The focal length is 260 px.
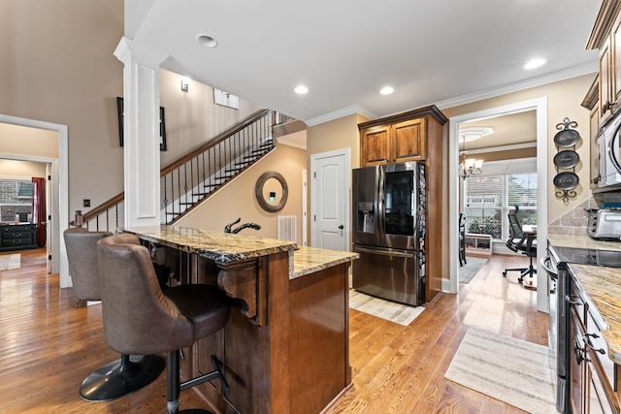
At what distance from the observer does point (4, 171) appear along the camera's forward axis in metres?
6.68

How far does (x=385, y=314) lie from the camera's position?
2969 mm

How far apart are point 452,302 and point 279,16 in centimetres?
363

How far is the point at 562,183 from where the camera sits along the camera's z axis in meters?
2.83

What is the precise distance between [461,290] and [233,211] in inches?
157

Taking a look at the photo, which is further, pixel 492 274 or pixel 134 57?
pixel 492 274

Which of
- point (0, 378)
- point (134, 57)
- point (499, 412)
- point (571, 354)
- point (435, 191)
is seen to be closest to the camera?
point (571, 354)

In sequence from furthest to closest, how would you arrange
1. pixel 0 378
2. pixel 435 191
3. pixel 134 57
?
pixel 435 191
pixel 134 57
pixel 0 378

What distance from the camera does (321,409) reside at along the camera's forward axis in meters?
1.53

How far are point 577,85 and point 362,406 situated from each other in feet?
12.4

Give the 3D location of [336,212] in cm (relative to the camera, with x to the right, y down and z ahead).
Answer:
(40, 9, 409)

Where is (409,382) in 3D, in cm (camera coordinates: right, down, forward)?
(70, 124, 184)

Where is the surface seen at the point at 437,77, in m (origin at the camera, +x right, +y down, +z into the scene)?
(1.44, -1.48, 2.96)

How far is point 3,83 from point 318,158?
171 inches

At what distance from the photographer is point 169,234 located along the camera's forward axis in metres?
1.70

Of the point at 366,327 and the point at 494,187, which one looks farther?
the point at 494,187

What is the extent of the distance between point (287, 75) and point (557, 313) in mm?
3080

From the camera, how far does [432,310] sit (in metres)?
3.05

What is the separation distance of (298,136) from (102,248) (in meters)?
5.01

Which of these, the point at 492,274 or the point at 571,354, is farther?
the point at 492,274

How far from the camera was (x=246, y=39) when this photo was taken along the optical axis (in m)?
2.31

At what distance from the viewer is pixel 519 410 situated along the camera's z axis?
1.58 metres

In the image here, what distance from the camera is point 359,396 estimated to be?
1.71 m
